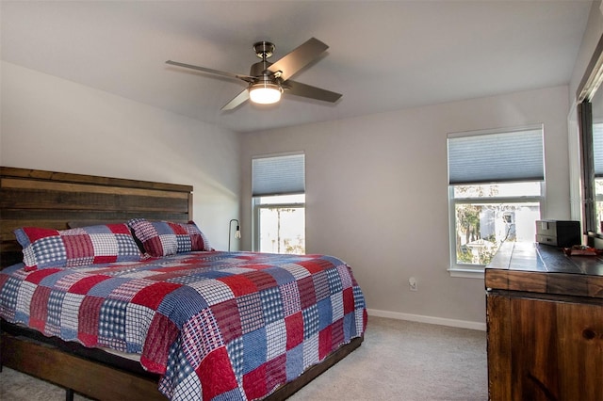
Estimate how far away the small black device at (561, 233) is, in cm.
209.8
